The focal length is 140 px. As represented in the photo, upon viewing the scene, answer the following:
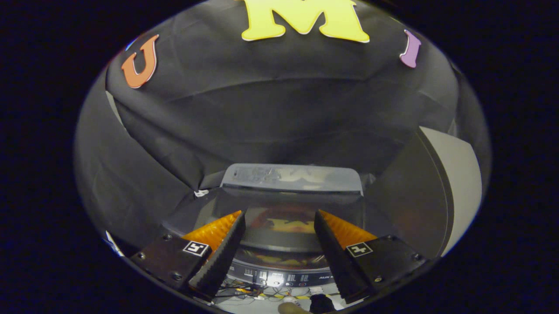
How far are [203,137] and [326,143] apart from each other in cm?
41.2

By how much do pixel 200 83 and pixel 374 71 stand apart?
18.85 inches

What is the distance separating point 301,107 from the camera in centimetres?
35.2

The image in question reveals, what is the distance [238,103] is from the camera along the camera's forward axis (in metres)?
0.332

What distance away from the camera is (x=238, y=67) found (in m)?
0.252

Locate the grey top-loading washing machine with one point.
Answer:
(291,179)

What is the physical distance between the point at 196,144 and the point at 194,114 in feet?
0.452

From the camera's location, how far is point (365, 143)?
456 mm

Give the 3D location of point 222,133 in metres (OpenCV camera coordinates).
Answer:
(-0.192, -0.091, 0.404)

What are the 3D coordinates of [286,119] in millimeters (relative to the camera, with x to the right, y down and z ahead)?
(8, -125, 380)

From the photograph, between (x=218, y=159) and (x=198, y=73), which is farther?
(x=218, y=159)

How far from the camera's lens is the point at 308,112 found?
36.4 centimetres

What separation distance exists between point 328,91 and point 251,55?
0.221 meters

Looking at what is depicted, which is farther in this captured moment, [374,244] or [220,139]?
[220,139]

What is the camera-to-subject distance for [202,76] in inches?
10.02

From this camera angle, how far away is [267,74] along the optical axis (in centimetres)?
27.5

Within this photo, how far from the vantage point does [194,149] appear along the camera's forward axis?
451 mm

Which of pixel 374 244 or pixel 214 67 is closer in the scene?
pixel 374 244
